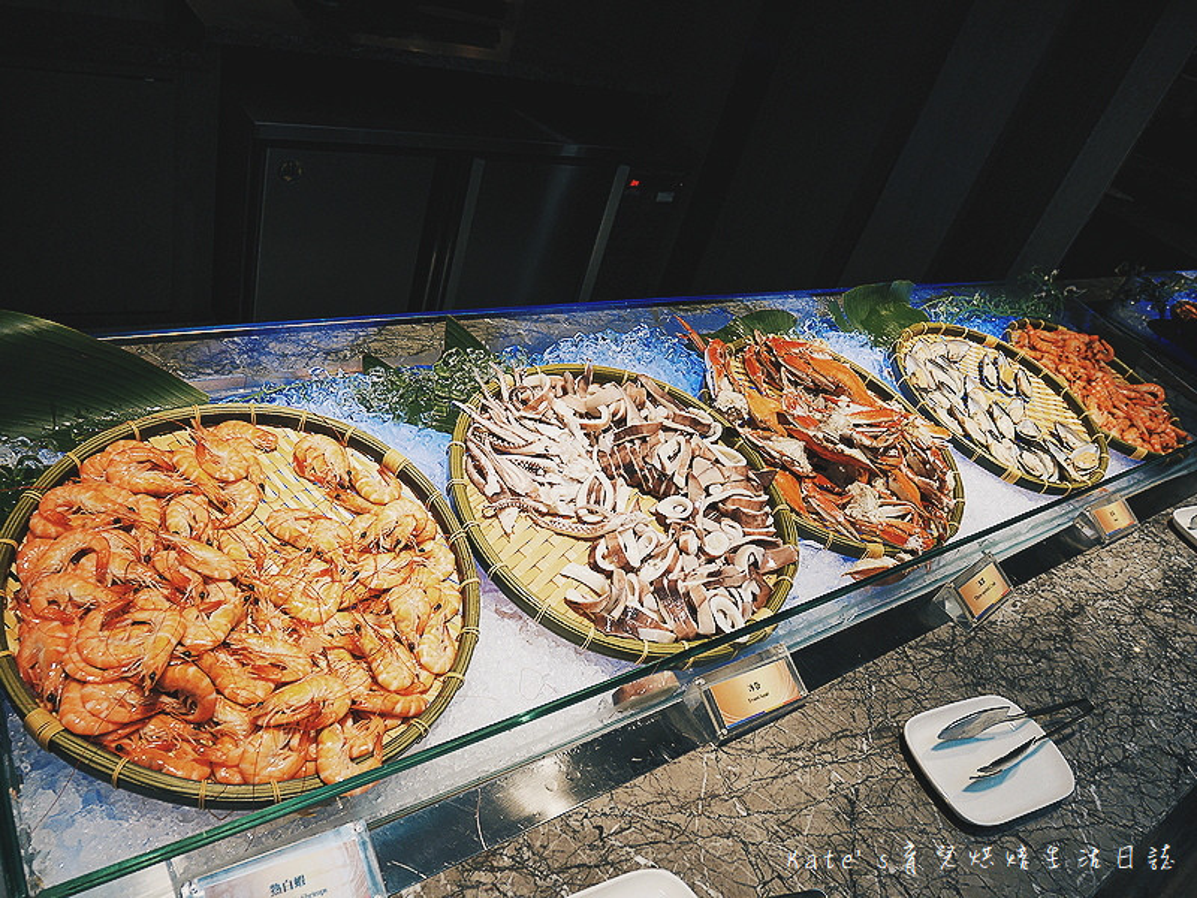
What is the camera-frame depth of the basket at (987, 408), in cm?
134.6
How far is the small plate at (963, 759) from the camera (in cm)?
90.5
